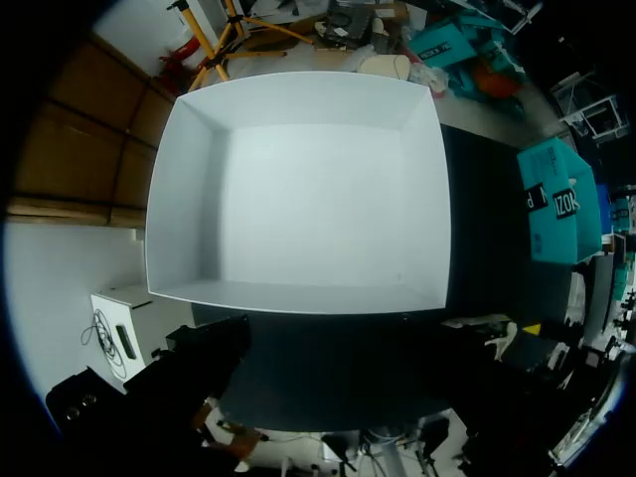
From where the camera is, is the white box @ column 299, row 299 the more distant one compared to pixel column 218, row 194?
nope
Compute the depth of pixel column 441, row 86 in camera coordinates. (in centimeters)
100.7 centimeters
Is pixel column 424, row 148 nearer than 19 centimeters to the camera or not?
nope
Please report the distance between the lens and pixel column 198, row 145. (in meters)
0.296 meters
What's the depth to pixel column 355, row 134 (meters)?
0.342 meters
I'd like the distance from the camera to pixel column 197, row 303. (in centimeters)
34.5 centimeters
